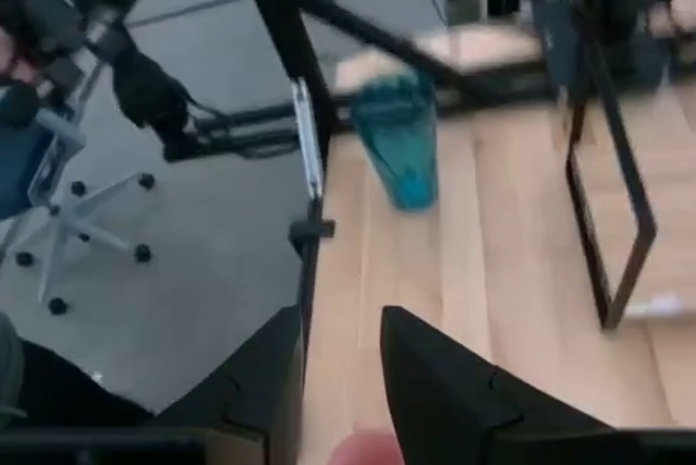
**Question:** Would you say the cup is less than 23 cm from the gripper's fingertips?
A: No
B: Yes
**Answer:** A

